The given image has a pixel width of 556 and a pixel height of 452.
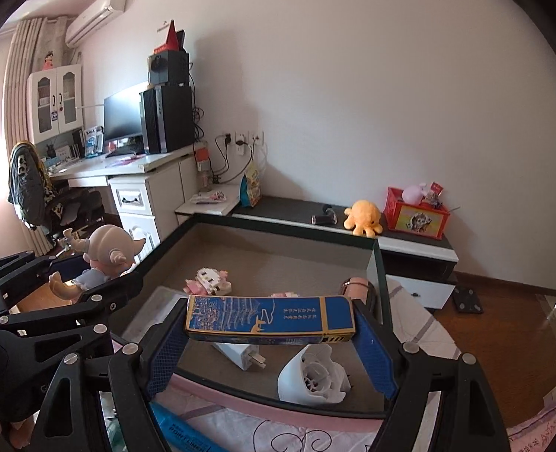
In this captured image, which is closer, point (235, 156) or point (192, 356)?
point (192, 356)

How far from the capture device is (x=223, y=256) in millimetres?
340

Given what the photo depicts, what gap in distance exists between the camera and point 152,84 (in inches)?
35.45

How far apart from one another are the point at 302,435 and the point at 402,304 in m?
0.21

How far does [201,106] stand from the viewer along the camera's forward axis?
1.21m

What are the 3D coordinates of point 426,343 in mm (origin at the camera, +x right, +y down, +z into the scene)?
(177, 134, 202)

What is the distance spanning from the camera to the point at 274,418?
0.445ft

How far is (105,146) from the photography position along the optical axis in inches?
57.62

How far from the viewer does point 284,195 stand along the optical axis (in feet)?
4.49

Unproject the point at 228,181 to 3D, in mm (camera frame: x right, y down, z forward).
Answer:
(-304, -280, 1381)

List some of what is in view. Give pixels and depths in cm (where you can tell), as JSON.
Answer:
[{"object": "blue pen box", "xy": [198, 439]}, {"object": "low dark shelf", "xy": [283, 210], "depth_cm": 120.9}, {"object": "white desk", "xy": [123, 166], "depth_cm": 91.2}, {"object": "computer tower", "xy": [166, 120], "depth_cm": 98.2}, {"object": "red crate", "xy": [415, 212], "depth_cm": 99.7}, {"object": "bed sheet", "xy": [310, 445]}]

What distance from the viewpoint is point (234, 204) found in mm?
1193

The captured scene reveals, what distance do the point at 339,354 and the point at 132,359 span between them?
202 mm

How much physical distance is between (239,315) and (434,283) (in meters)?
1.18

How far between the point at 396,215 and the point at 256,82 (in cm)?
101.9

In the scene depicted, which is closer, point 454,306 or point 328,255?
point 328,255

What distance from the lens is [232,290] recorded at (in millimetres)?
282

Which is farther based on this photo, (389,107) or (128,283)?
(389,107)
